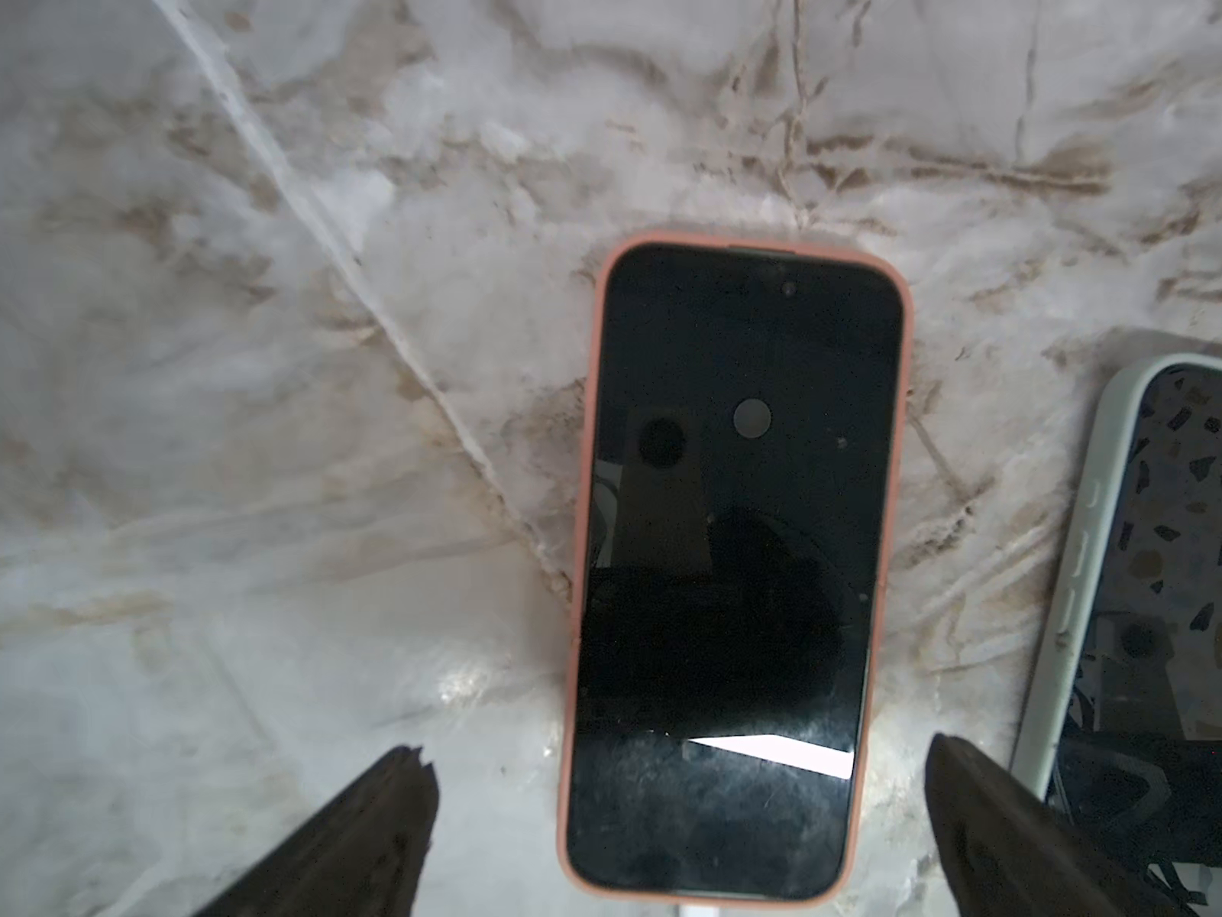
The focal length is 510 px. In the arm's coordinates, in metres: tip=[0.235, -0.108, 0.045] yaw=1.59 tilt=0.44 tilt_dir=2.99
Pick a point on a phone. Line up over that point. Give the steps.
Phone: pixel (746, 383)
Going straight down, the gripper lands at: (671, 702)
Offset right in the image ≈ 0.018 m
Offset up in the image ≈ 0.069 m
Image right, in the arm's axes = (cos(yaw), sin(yaw)) = (cos(1.59), sin(1.59)) = (-0.019, 1.000)
Image up, in the arm's axes = (-sin(yaw), cos(yaw)) = (-1.000, -0.019)
Move = offset right · image right + offset up · image up = 0.018 · (-0.019, 1.000) + 0.069 · (-1.000, -0.019) = (-0.069, 0.017) m
New position = tip + move = (0.235, -0.108) + (-0.069, 0.017) = (0.166, -0.091) m
Length of the move = √((-0.069)² + 0.017²) = 0.071 m
Lined up before the move (within 0.02 m)? 0.071 ≥ 0.02, so no
